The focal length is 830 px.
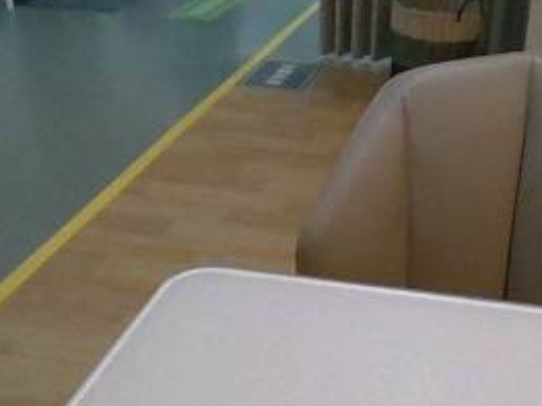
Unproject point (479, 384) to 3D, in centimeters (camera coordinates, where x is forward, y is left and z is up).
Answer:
(68.7, -18.0, -15.7)

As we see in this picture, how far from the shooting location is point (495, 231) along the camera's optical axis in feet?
2.999

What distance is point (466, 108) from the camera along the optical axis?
2.940 ft

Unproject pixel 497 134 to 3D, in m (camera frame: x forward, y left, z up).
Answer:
(0.894, -0.250, 0.075)

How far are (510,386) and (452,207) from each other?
281mm

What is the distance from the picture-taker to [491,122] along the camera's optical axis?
89.3 cm

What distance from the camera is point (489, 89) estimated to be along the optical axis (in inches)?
35.20

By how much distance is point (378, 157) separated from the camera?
90.8cm

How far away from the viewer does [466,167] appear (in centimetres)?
90.3

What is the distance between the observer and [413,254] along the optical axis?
37.39 inches

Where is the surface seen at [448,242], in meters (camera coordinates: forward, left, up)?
(0.930, -0.204, -0.045)

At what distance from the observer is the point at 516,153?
89.7 centimetres

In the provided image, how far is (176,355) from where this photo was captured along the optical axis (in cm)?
74.0

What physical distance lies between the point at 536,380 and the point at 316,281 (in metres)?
0.261
